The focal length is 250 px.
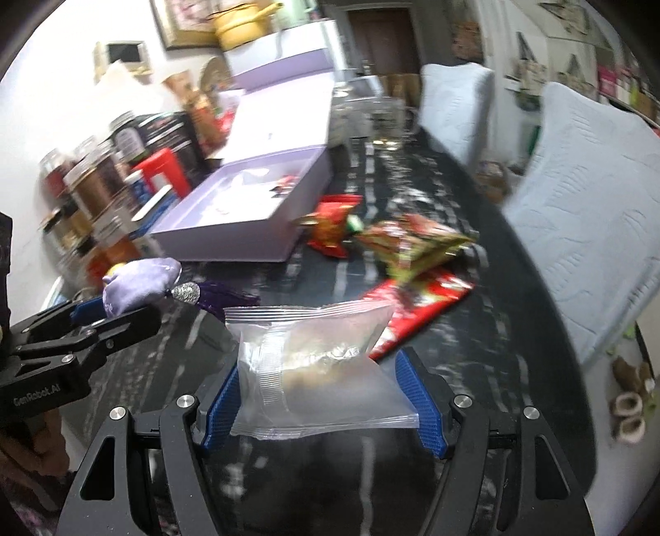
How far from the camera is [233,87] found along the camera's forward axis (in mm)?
574

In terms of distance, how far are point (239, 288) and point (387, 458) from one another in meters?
0.221

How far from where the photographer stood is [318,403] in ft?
0.289

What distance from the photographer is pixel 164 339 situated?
0.241m

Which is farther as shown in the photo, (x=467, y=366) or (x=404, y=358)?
(x=467, y=366)

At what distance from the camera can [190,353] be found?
0.728 feet

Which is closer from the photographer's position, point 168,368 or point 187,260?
point 168,368

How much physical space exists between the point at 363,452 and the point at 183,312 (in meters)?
0.242

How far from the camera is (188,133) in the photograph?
1.453 ft

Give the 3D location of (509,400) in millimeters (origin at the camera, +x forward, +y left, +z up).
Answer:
(130, -130, -84)

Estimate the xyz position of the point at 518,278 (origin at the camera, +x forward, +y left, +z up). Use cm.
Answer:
(19.5, -18.9, 0.2)

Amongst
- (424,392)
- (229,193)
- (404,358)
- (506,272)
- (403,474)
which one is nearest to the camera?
(424,392)

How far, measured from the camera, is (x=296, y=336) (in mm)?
114

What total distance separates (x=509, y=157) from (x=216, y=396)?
235.9 cm

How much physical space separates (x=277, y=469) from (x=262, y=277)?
0.635 feet

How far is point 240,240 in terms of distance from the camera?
27.2 cm

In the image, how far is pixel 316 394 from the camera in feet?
0.294

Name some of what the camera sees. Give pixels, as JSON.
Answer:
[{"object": "clear zip bag", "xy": [318, 371]}]
